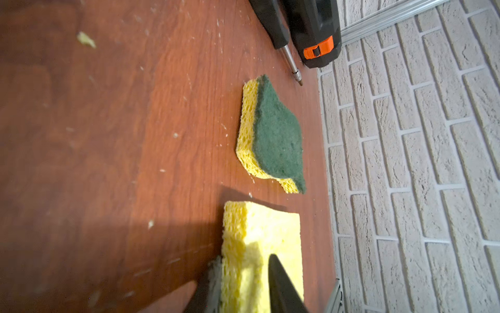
the green-topped sponge at (276, 136) position wrt fingertips: right 2.5 cm, up 4.0 cm, forward 7.5 cm
the yellow sponge at (264, 230) vertical misalignment, end effector frame: up 1.1 cm
the yellow sponge at (264, 230) L/R of the fingertips: right
TCP approach offset of the yellow sponge at (264, 230): 1.0 cm
